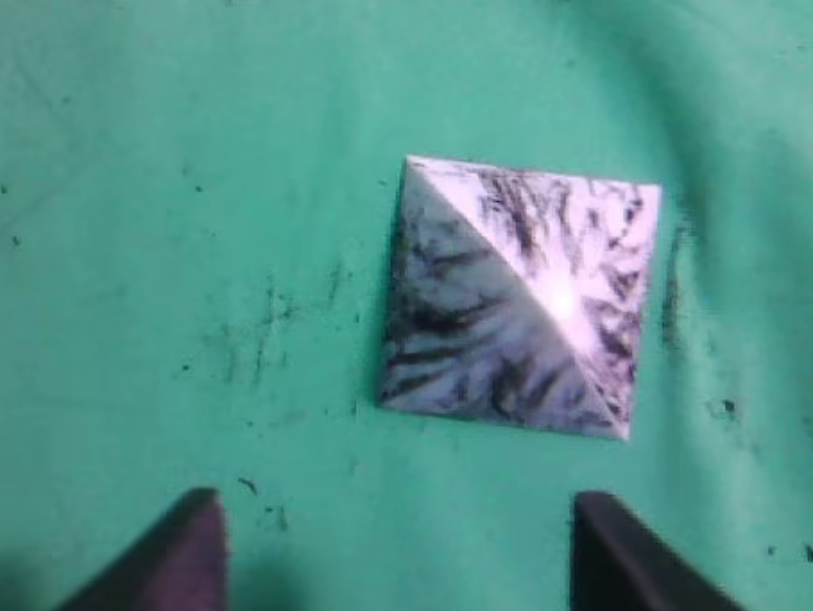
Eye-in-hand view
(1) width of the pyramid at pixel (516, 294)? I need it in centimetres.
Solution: 6
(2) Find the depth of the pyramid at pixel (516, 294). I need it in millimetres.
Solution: 205
